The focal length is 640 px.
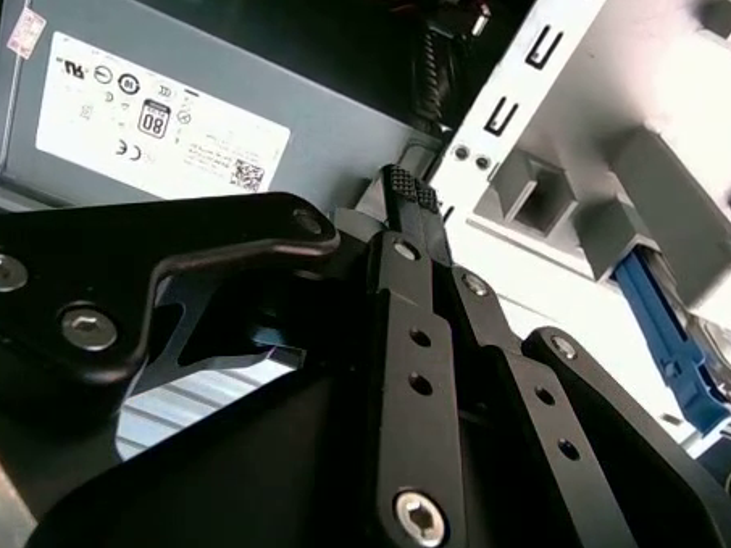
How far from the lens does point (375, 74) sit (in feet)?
0.743

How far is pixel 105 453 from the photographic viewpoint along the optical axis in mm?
72

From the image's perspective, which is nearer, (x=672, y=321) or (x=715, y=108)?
(x=672, y=321)

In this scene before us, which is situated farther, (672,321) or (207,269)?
(672,321)

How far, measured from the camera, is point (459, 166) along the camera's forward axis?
0.192 metres

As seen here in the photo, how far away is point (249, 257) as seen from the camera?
3.91 inches

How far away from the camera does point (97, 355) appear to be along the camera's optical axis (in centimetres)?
7.0

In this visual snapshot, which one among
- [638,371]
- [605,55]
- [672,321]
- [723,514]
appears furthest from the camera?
[638,371]

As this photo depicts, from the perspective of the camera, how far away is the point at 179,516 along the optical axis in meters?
0.062

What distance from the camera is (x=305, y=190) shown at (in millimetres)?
216

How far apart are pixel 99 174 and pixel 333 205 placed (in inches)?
3.19

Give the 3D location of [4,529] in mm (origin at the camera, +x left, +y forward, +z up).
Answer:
(37, 66, -26)

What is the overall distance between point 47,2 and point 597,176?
0.980ft

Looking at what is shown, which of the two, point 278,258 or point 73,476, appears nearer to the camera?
point 73,476

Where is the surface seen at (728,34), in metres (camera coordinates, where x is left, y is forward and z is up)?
(-0.176, 0.303, 0.116)

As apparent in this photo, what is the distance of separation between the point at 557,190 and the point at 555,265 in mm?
75

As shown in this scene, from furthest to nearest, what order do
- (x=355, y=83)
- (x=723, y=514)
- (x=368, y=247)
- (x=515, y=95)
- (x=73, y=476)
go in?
(x=355, y=83) > (x=515, y=95) > (x=368, y=247) > (x=723, y=514) > (x=73, y=476)

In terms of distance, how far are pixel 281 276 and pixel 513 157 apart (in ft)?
0.921

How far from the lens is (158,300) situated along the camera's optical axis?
88 millimetres

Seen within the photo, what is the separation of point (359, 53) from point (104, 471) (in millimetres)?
198

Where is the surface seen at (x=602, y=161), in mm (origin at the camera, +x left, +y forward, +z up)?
(-138, 368, 65)

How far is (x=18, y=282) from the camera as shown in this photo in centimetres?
7.3

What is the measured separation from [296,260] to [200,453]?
4.4 centimetres
